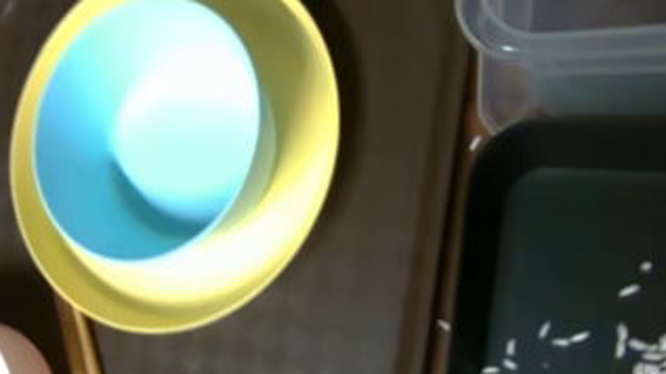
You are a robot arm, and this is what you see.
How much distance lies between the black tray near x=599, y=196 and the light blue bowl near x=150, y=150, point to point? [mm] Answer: About 209mm
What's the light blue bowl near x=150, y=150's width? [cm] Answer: About 11cm
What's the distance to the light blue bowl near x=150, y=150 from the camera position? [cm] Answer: About 35cm
